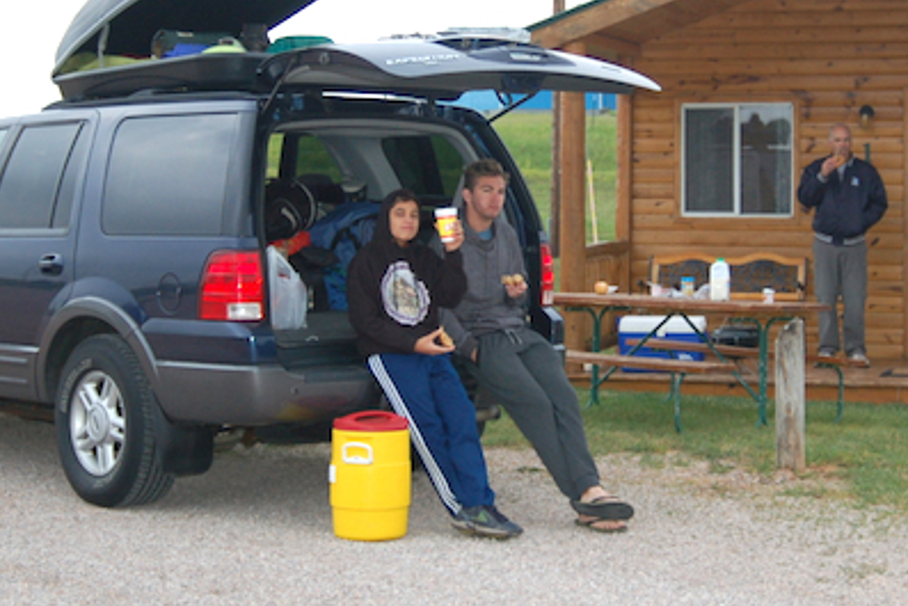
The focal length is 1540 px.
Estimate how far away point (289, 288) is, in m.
6.594
